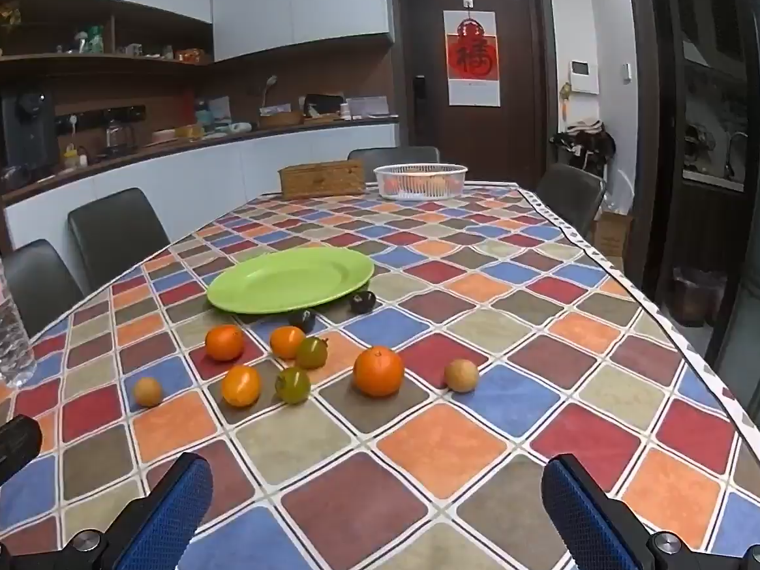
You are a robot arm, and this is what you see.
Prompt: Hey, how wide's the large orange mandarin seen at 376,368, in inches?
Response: I'd estimate 1.5 in.

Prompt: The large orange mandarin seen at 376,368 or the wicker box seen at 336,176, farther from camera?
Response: the wicker box

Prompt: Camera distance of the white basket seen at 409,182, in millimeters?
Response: The depth is 959 mm.

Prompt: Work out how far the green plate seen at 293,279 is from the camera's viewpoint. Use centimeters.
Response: Maybe 52.9 cm.

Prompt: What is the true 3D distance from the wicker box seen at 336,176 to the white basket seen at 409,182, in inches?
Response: They're about 9.8 in apart.

